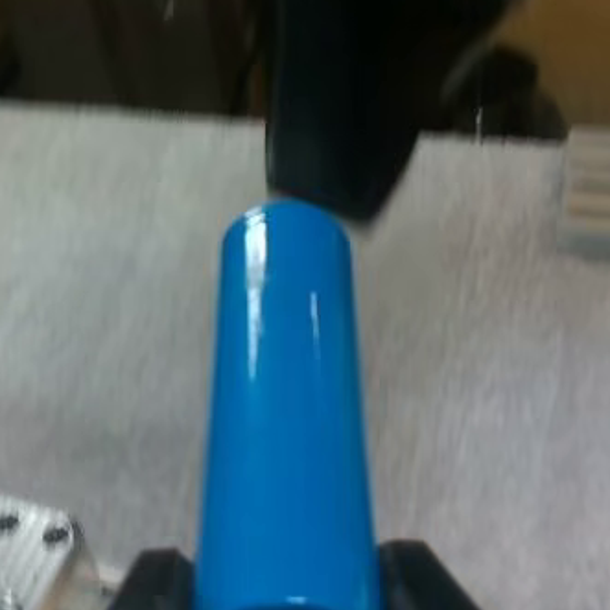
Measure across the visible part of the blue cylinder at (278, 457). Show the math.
Physical span: about 1.3 cm
Endpoints: (209, 457), (365, 457)
Apparent span = 365 - 209 = 156 px
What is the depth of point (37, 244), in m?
0.62
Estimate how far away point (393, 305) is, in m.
0.55
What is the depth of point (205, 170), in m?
0.65
